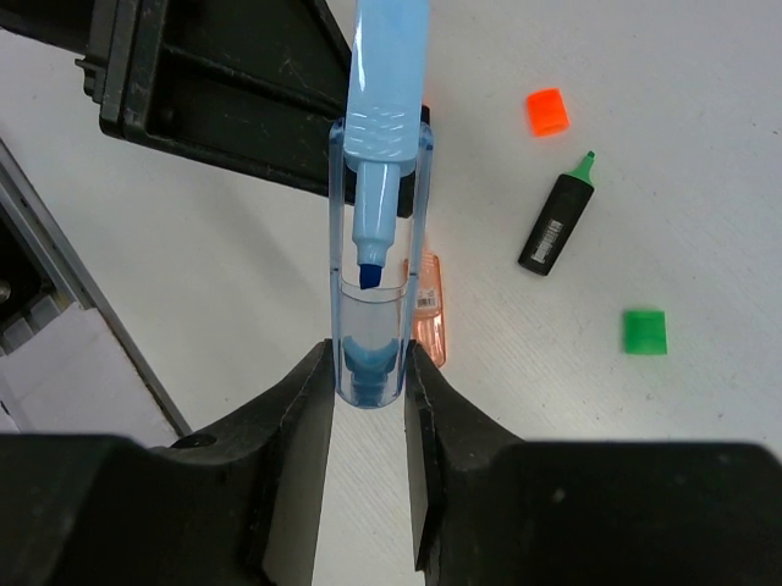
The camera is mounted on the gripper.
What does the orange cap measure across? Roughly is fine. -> 25 millimetres
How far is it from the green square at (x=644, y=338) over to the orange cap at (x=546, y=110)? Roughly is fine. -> 182 millimetres
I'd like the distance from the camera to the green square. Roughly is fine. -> 328 millimetres
